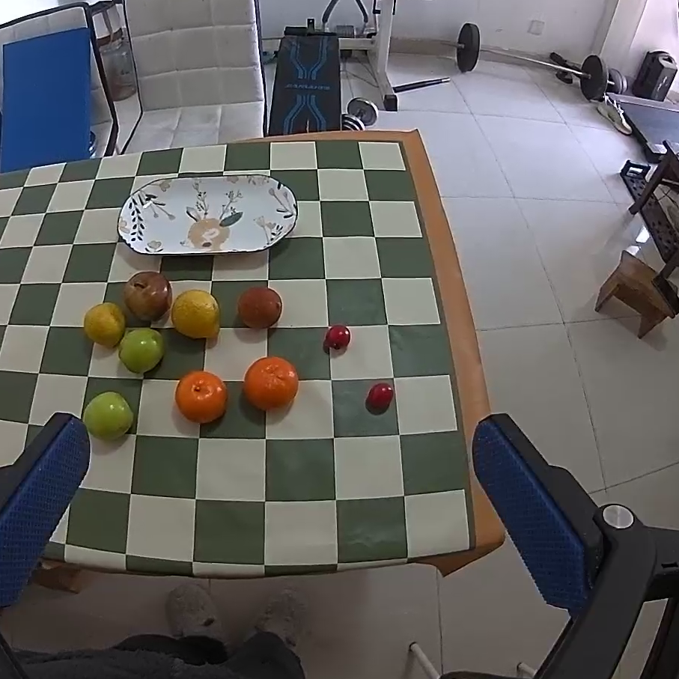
- Depth check: which is nearer the camera, the floral oval plate seen at (210, 213) or the small wooden stool seen at (630, 281)?
= floral oval plate
- How long is the floral oval plate seen at (210, 213) in actual size? Use centimetres. Round it. Digits only.
= 28
